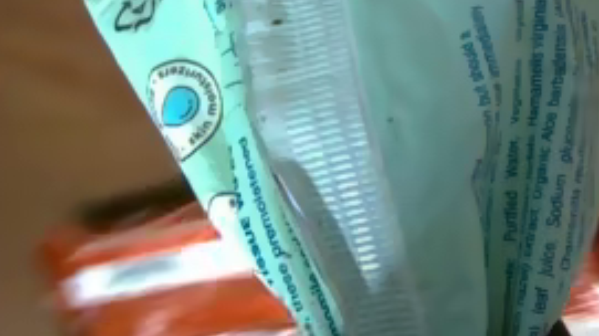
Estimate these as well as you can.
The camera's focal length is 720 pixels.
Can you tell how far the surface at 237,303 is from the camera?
about 20.6 centimeters
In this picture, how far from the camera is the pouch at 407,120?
about 6.8 centimeters
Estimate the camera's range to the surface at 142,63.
about 8.6 centimeters
